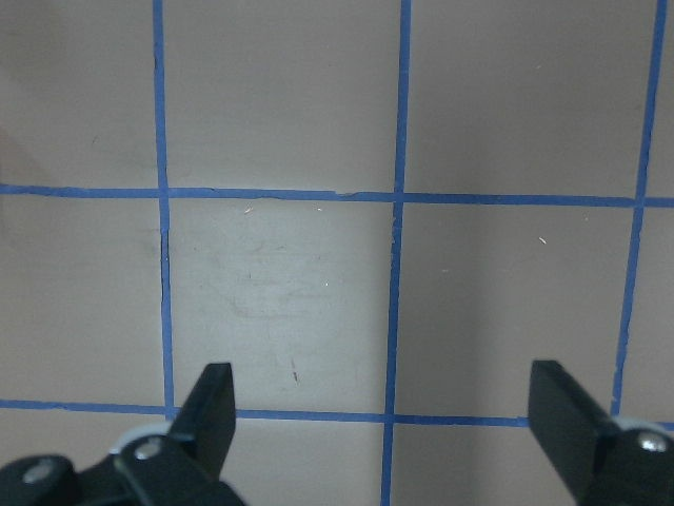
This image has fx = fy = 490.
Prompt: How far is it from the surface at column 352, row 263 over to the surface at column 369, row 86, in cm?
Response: about 17.6 centimeters

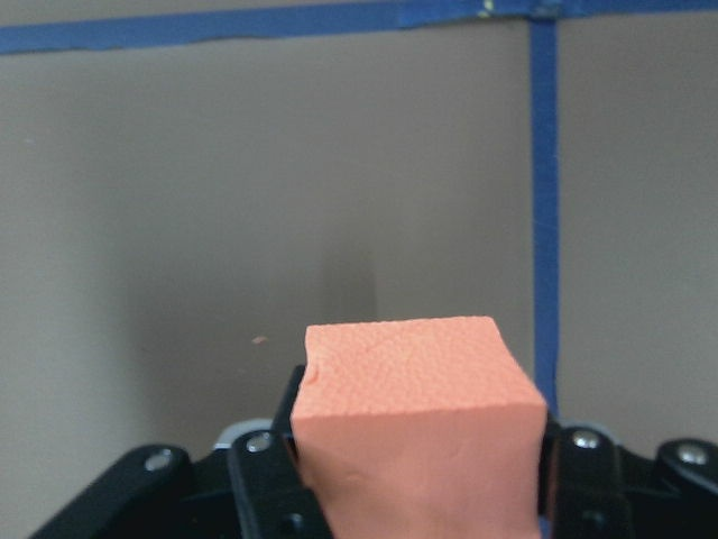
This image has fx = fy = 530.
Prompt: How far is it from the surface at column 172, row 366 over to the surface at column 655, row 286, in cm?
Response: about 17.6 centimeters

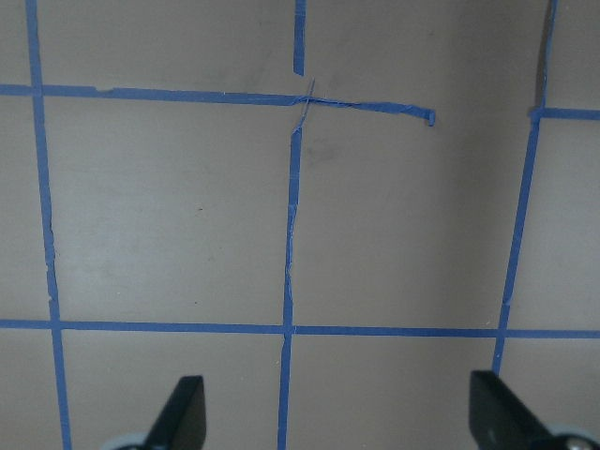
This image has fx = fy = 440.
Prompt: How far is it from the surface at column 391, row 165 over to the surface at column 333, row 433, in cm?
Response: about 31.5 centimeters

